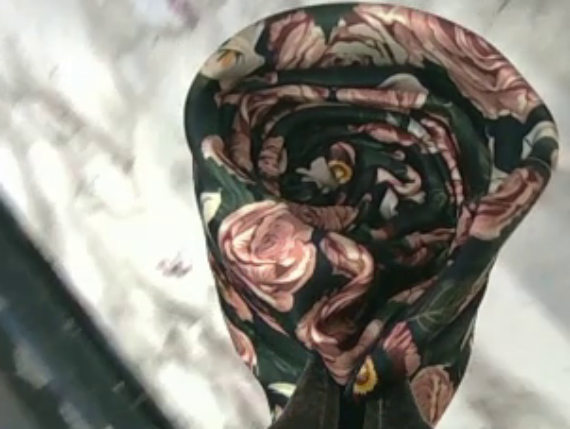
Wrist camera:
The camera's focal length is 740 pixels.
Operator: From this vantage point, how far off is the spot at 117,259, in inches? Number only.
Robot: 16.7
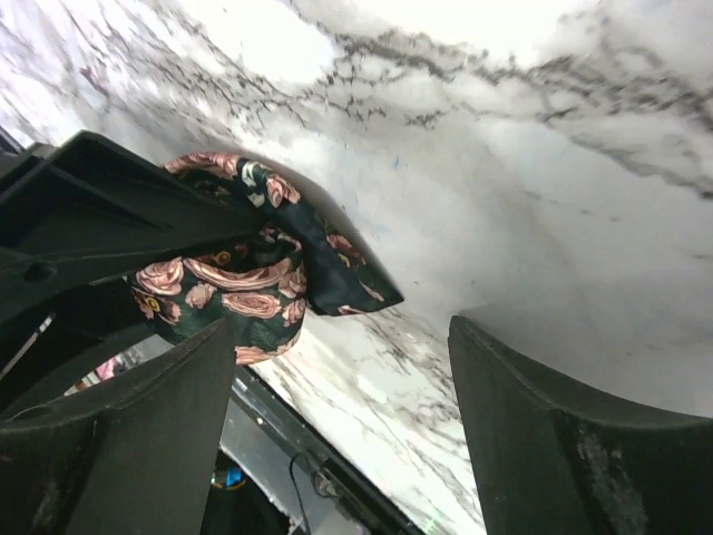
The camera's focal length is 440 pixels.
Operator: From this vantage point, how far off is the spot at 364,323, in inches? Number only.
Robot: 7.7
